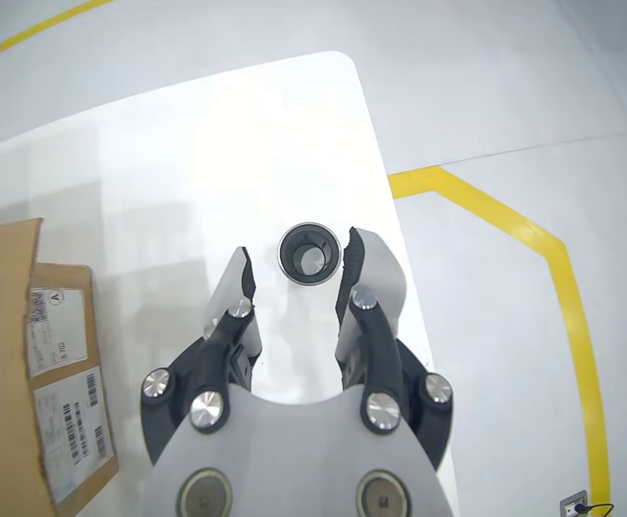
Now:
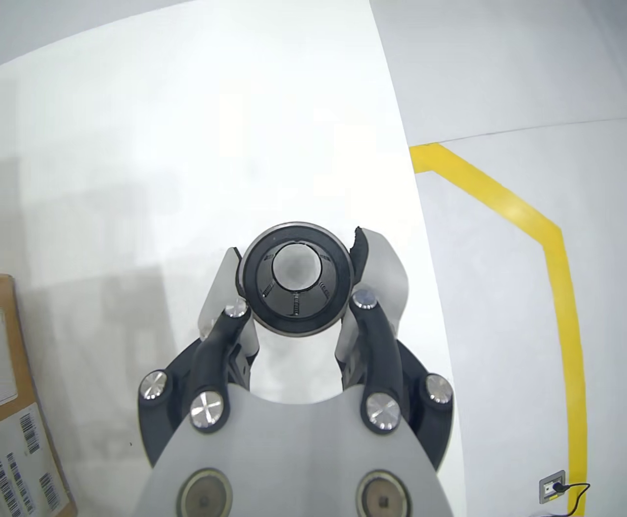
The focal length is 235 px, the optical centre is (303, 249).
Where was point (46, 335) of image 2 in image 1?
[112, 313]
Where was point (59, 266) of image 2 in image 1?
[126, 261]
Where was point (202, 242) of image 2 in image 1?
[232, 243]
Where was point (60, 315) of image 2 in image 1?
[125, 297]
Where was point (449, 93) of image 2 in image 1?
[447, 120]
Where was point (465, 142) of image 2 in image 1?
[463, 163]
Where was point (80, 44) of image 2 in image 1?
[145, 102]
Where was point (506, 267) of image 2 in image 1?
[511, 280]
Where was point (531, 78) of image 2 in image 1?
[526, 102]
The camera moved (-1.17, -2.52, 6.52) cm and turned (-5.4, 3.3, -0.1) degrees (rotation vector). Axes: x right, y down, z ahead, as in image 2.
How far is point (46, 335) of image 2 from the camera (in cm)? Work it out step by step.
Match in image 1: (112, 313)
Lens distortion: too large to triangulate
Depth ≈ 18.5 cm
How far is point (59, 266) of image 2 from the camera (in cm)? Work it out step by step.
Match in image 1: (126, 261)
Lens distortion: too large to triangulate
Depth ≈ 18.7 cm
